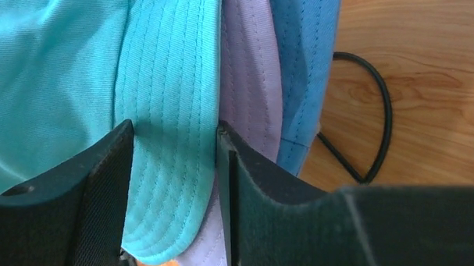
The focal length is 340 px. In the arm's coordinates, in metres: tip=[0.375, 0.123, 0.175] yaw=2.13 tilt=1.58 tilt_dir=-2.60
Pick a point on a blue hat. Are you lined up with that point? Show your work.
Blue hat: pixel (62, 42)
Going straight down, the gripper lands at: (175, 127)
Offset right in the picture ≈ -0.004 m
Offset up in the picture ≈ 0.028 m
Picture right, in the arm's axes = (cos(yaw), sin(yaw)) = (cos(2.13), sin(2.13)) = (-0.531, 0.848)
Picture up, in the arm's axes = (-sin(yaw), cos(yaw)) = (-0.848, -0.531)
Move = offset right × picture right + offset up × picture up = -0.004 × (-0.531, 0.848) + 0.028 × (-0.848, -0.531) = (-0.022, -0.018) m
New position = tip + move = (0.375, 0.123) + (-0.022, -0.018) = (0.353, 0.105) m
Distance to move = √((-0.022)² + (-0.018)²) = 0.028 m
Lined up (within 0.02 m)? 0.028 ≥ 0.02, so no
